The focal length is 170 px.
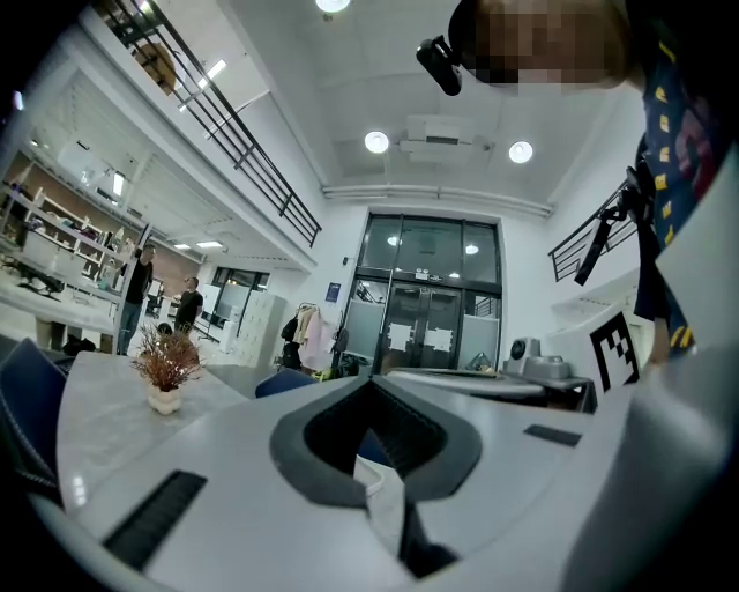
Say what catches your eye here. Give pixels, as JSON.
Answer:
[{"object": "vase", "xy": [165, 400]}]

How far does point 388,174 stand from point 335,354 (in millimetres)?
4489

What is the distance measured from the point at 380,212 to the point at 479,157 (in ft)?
9.579

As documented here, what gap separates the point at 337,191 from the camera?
14.163 ft

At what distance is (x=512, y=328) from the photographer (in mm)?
2944

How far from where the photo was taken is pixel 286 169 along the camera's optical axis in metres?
3.064

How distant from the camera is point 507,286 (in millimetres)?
3183

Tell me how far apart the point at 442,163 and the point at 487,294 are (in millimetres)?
3411

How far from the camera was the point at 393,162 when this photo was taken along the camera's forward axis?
3858 mm

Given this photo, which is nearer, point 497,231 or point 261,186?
point 261,186

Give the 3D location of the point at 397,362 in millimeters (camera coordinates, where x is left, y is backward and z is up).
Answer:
(-610, -3561, -1434)

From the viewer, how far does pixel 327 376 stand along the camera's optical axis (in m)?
3.081

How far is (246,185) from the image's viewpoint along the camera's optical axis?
6.645 feet

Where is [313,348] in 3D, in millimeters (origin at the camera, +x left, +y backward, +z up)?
(1115, -3337, -1071)

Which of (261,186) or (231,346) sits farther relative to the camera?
(231,346)

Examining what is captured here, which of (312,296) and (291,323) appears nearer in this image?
(291,323)

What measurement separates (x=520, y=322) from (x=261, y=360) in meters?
5.609

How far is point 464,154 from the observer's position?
2951mm
